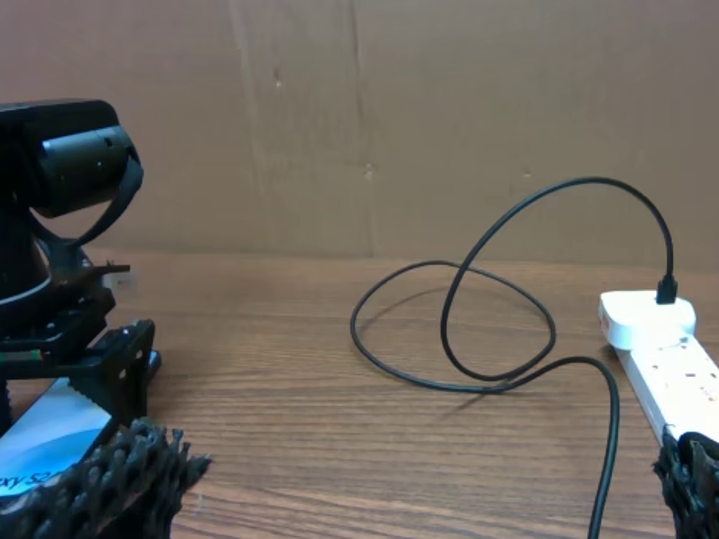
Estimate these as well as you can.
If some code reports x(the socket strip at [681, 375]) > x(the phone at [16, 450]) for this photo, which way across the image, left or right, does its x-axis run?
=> right
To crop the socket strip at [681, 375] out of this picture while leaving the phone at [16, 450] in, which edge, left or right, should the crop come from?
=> right
